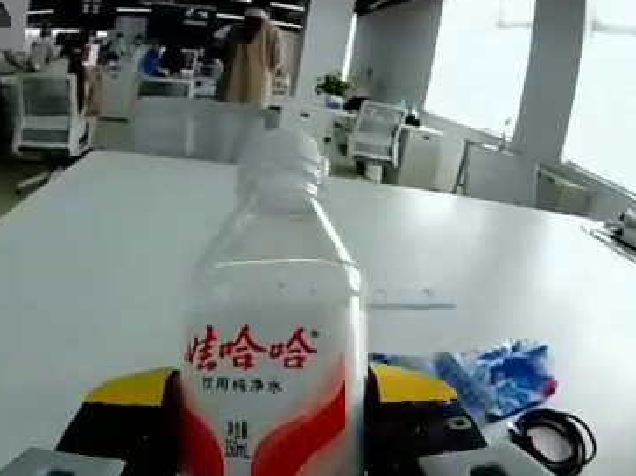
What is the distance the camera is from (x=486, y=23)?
3147 millimetres

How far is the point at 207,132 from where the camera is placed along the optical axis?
1.02m

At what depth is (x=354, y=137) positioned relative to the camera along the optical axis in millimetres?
3240

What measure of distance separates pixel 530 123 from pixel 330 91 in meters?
1.99

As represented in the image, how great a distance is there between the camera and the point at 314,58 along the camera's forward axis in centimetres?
524.6

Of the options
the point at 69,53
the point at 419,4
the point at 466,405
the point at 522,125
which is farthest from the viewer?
the point at 419,4

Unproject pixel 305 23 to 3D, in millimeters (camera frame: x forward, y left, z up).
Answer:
(4995, 112, 3263)

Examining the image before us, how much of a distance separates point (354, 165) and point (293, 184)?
351.1 cm

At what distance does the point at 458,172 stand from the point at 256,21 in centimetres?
220.1

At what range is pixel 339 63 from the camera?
5.36 m

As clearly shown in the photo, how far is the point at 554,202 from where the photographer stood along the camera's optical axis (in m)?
2.00

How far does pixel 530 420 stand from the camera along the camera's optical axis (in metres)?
0.32

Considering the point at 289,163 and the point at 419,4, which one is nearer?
the point at 289,163

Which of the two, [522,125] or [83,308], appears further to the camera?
[522,125]

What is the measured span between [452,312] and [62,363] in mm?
494

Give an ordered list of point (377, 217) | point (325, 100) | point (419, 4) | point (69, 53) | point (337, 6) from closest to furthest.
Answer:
1. point (377, 217)
2. point (69, 53)
3. point (325, 100)
4. point (419, 4)
5. point (337, 6)

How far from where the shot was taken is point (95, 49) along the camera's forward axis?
2587 mm

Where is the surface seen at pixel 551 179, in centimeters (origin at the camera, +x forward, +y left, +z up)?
(204.8, -153.1, 33.9)

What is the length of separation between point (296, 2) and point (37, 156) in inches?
184.08

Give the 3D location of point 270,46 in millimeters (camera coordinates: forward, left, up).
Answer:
(2418, 317, 1387)

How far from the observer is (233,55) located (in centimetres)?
236.4

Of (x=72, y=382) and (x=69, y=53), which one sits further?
(x=69, y=53)

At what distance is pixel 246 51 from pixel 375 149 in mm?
1504
